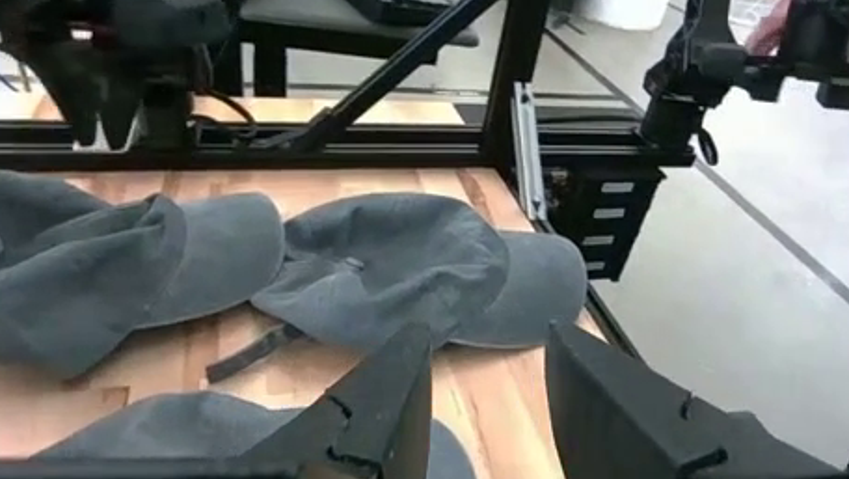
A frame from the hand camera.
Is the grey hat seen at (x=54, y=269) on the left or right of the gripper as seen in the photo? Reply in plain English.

To center on the grey hat seen at (x=54, y=269), the arm must translate left.

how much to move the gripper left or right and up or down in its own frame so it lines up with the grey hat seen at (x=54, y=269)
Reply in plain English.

To line the gripper up with the grey hat seen at (x=54, y=269) in its own frame, it should move 253 mm to the left and 92 mm down.

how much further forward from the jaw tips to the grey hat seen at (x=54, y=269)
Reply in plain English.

Projected onto the approach axis, the distance from the fingertips to the grey hat seen at (x=54, y=269) comes to 253 mm.

